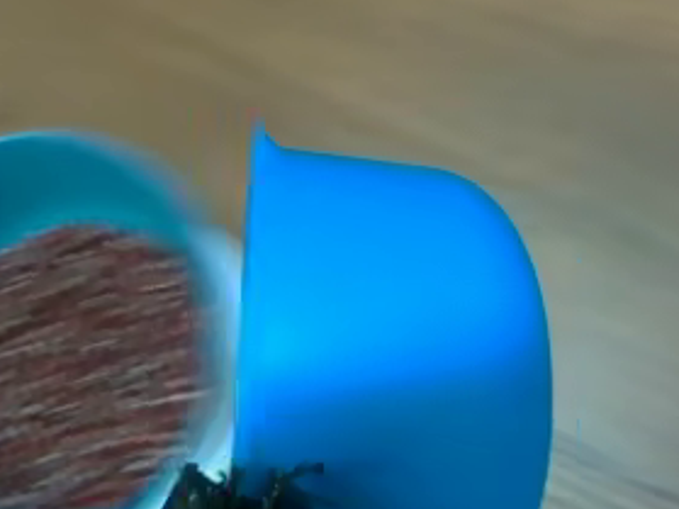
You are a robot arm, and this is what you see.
(1) how about the surface at (298, 329), is it farther than 8 centimeters from the camera
Solution: Yes.
(2) I need to know if the surface at (648, 288) is closer than 20 centimeters to the camera.
Solution: No.
(3) distance from camera to the surface at (388, 417)? Report lengths in cm. No need to be exact. Reply in plain English.
Solution: In camera coordinates, the surface at (388, 417) has a depth of 11 centimeters.
(4) Is the distance from the camera to the surface at (636, 478) smaller than the distance from the camera to the surface at (449, 1)?
Solution: Yes.
